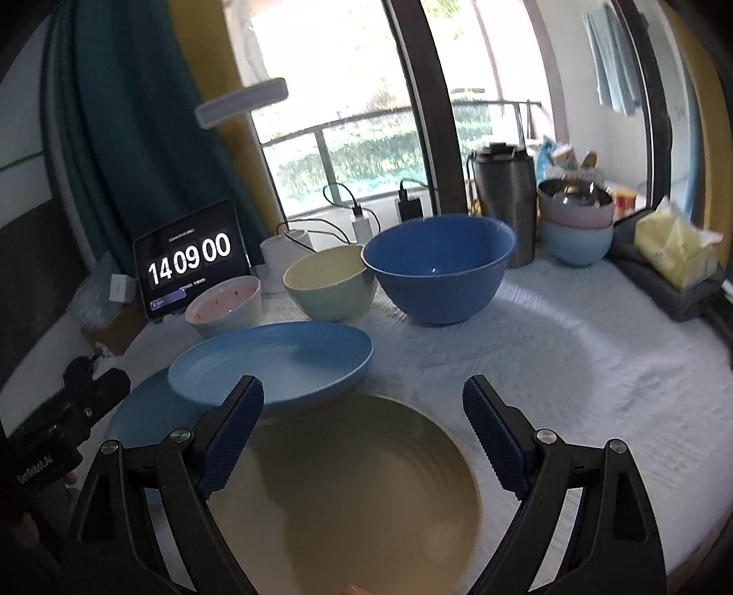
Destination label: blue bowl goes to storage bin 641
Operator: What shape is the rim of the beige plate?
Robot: Round
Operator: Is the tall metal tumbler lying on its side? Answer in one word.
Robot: No
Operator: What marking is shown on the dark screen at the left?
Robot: The screen shows the large white digits 14 09 00.
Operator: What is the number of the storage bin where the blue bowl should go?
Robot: Bin 641
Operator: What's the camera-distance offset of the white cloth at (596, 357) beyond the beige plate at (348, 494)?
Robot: Around 3 cm.
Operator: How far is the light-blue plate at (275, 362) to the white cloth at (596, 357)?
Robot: Around 32 cm.
